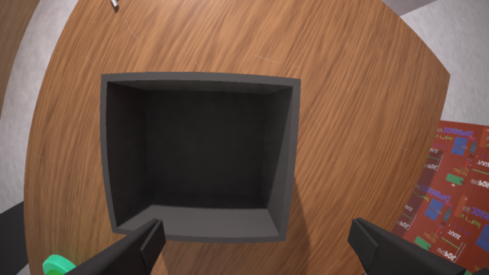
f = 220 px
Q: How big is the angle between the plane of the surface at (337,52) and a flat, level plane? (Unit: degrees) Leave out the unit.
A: 0
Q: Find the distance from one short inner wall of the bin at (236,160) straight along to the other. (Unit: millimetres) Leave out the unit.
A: 117
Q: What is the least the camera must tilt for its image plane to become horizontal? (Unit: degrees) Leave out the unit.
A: 10
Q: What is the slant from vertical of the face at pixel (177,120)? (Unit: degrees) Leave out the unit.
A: 90
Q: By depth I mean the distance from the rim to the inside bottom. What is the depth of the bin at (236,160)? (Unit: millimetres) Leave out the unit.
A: 79
